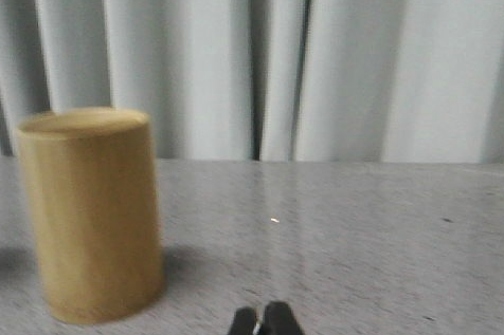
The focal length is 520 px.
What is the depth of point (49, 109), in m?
0.750
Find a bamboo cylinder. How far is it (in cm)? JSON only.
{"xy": [87, 164], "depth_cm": 29.8}
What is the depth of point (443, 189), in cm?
56.9
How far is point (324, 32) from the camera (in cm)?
61.8
